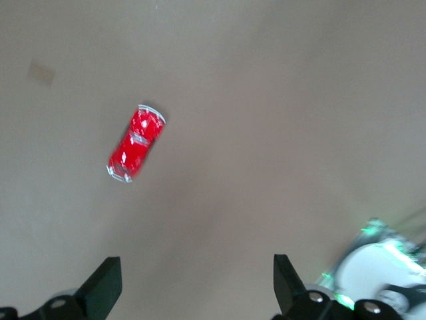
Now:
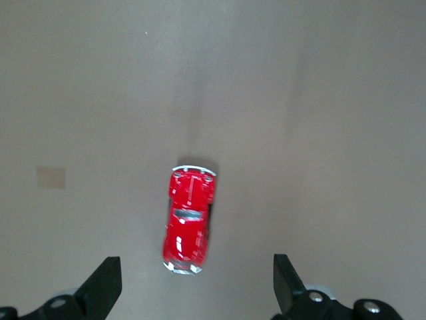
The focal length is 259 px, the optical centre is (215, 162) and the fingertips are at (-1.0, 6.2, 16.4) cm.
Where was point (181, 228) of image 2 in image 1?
[129, 147]
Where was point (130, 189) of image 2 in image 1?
[101, 108]
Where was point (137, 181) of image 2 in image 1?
[108, 104]
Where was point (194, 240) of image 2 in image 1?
[134, 159]
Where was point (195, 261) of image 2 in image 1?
[130, 173]
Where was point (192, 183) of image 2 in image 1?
[148, 120]
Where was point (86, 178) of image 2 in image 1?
[70, 86]
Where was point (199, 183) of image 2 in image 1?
[153, 122]
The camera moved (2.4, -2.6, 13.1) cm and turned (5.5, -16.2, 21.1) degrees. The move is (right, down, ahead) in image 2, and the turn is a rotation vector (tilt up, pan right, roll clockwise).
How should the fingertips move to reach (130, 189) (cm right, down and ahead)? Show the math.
Same point in image 1: (101, 108)
Lens distortion: small
Without the rotation = (101, 108) rotated by (-5.5, 16.2, -21.1) degrees = (174, 164)
Disparity in x = 174 - 130 = 44 px
Pixels from centre = 174 - 215 = -41 px
Depth = (focal length × move right - pixels from centre × move ahead) / disparity = (259 × 2.4 - (-41) × 13.1) / 44 = (621.6 - (-537.1)) / 44 = 1158.7 / 44 = 26.3 cm
Right of the camera = (x - centre x) × depth / focal length = (130 - 215) × 26.3 / 259 = -8.6 cm
Down from the camera = (y - centre y) × depth / focal length = (189 - 162) × 26.3 / 259 = 2.7 cm
From the fingertips = (right, down, depth) - fingertips = (-8.6, 2.7, 26.3) - (-1.0, 6.2, 16.4) = (-7.6, -3.5, 9.9) cm
Between the fingers? no
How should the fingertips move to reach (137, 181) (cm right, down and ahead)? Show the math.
Same point in image 1: (108, 104)
Lens distortion: small
Without the rotation = (108, 104) rotated by (-5.5, 16.2, -21.1) degrees = (178, 159)
Disparity in x = 178 - 137 = 41 px
Pixels from centre = 178 - 215 = -37 px
Depth = (focal length × move right - pixels from centre × move ahead) / disparity = (259 × 2.4 - (-37) × 13.1) / 41 = (621.6 - (-484.7)) / 41 = 1106.3 / 41 = 27.0 cm
Right of the camera = (x - centre x) × depth / focal length = (137 - 215) × 27.0 / 259 = -8.1 cm
Down from the camera = (y - centre y) × depth / focal length = (181 - 162) × 27.0 / 259 = 2.0 cm
From the fingertips = (right, down, depth) - fingertips = (-8.1, 2.0, 27.0) - (-1.0, 6.2, 16.4) = (-7.1, -4.2, 10.6) cm
Between the fingers? no
